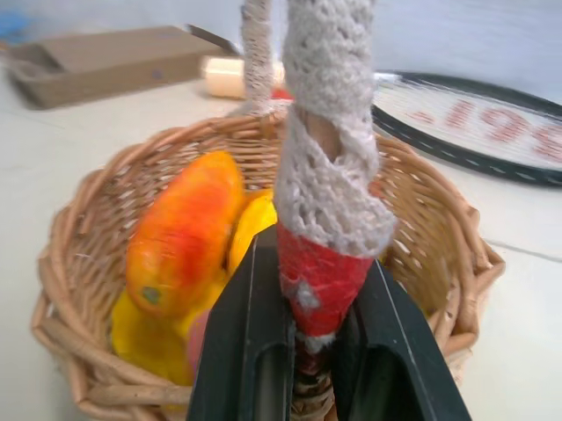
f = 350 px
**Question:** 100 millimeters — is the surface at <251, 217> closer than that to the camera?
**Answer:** no

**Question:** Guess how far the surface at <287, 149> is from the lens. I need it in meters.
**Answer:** approx. 0.059 meters

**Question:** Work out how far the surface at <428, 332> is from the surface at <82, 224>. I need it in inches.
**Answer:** approx. 6.5 inches

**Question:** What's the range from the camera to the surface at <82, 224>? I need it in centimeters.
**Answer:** approx. 16.9 centimeters

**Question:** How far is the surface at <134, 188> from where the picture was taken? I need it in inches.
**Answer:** approx. 7.9 inches

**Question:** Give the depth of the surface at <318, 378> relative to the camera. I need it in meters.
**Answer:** approx. 0.069 meters

